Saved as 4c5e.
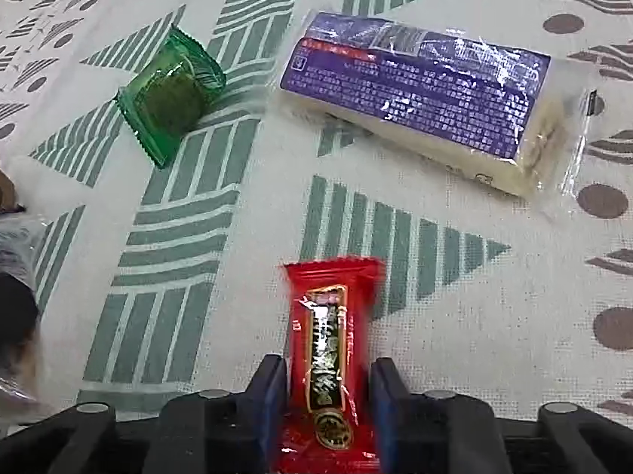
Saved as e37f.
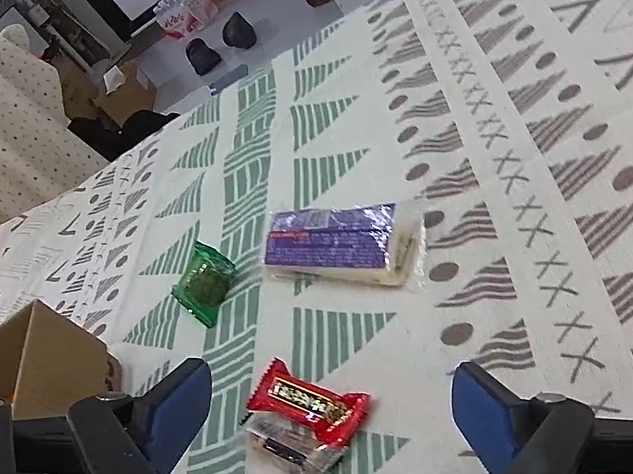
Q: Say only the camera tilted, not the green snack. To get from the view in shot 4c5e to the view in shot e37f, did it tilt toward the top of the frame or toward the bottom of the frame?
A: toward the top of the frame
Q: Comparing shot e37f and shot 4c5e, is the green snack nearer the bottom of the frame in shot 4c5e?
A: no
